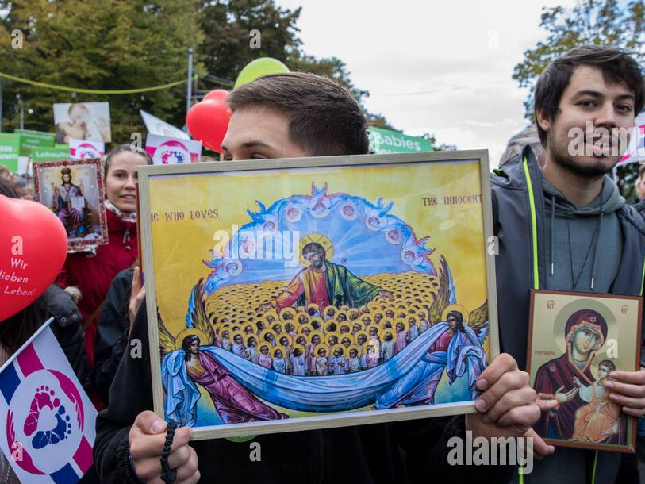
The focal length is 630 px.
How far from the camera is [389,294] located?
146 centimetres

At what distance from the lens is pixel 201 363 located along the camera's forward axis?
4.35 feet

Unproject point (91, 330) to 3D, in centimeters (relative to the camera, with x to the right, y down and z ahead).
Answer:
(-143, 55, 374)

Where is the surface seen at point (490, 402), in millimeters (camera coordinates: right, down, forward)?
(385, 373, 1478)

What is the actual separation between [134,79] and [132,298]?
2728 centimetres

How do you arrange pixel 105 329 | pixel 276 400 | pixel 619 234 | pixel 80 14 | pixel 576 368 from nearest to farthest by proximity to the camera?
1. pixel 276 400
2. pixel 576 368
3. pixel 619 234
4. pixel 105 329
5. pixel 80 14

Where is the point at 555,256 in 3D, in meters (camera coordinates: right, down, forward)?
(0.86, 0.06, 2.44)

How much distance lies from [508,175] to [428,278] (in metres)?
1.17

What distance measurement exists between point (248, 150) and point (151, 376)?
2.00 feet

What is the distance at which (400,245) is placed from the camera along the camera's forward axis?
147 centimetres

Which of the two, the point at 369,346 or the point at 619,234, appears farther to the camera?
the point at 619,234

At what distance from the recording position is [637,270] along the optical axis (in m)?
2.45

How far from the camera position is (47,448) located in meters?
2.35

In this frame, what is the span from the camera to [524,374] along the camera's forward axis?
1467 mm

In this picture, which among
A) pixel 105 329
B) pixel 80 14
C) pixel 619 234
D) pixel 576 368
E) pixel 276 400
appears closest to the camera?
pixel 276 400

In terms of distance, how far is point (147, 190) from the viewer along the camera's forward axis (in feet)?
4.24

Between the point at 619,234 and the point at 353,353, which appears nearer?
the point at 353,353

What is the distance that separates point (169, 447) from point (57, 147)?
37.2ft

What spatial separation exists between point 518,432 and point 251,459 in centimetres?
64

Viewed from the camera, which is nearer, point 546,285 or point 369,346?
point 369,346

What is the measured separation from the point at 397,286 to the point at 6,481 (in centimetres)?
184

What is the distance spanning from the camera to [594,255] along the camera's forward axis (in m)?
2.47

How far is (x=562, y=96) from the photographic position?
253 cm
